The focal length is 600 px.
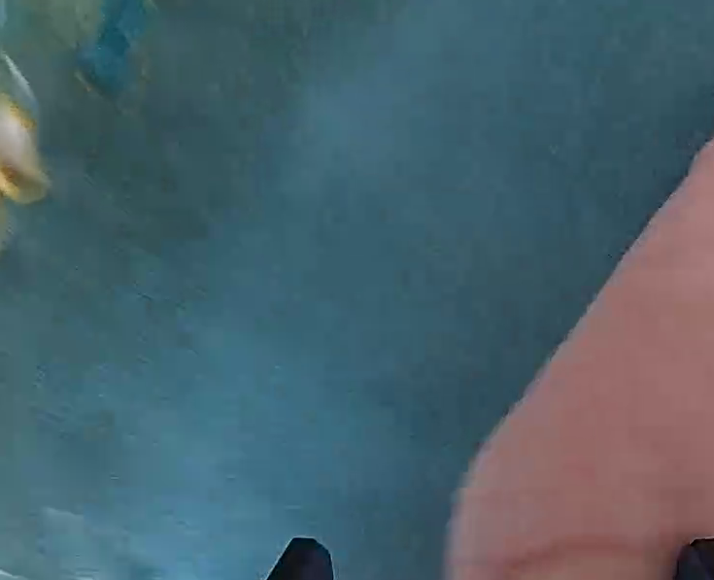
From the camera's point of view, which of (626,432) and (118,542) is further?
(118,542)

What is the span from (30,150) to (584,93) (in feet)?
0.476

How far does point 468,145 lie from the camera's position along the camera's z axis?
11.3 centimetres

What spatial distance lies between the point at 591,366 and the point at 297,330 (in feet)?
0.192

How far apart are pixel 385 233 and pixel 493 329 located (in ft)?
0.093

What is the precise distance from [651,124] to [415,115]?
0.046 meters

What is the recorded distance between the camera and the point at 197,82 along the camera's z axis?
0.133 m

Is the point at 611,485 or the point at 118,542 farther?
the point at 118,542

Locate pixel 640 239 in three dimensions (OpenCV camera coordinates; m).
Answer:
(0.052, -0.011, 0.102)

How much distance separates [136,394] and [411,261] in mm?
73

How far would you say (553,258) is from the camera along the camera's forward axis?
10.7cm

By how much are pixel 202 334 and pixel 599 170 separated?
8.9cm

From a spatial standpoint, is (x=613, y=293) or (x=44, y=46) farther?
(x=44, y=46)

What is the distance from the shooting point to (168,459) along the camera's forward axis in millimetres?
133

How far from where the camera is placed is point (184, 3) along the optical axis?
137mm

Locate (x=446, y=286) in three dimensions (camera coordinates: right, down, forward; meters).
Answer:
(0.017, -0.001, 0.113)

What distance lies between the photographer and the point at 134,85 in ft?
0.459

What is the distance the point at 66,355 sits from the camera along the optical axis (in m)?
0.144

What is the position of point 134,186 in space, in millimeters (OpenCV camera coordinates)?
(-55, -26, 138)

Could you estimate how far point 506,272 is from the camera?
0.110 m

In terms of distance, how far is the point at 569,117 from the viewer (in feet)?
0.351
